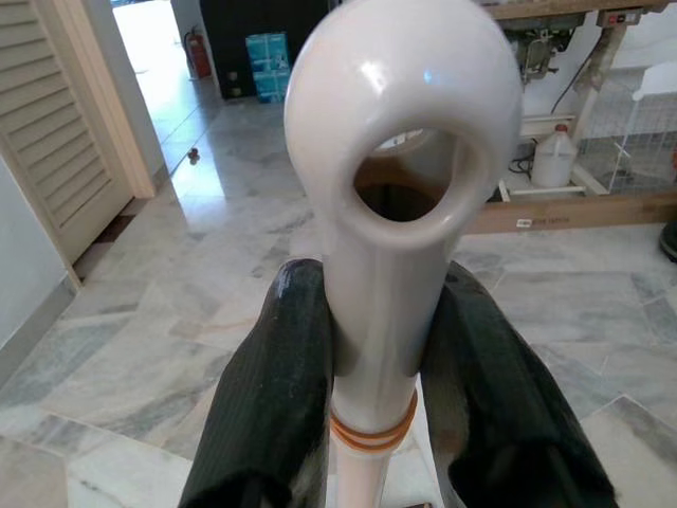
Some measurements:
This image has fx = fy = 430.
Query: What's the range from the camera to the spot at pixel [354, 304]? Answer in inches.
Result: 2.9 in
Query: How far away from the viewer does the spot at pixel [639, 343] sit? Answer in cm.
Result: 111.0 cm
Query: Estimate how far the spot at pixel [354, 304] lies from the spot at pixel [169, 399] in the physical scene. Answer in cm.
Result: 114.3 cm
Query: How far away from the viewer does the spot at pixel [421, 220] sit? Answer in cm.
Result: 6.4 cm
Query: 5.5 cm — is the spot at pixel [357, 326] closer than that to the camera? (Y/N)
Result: N
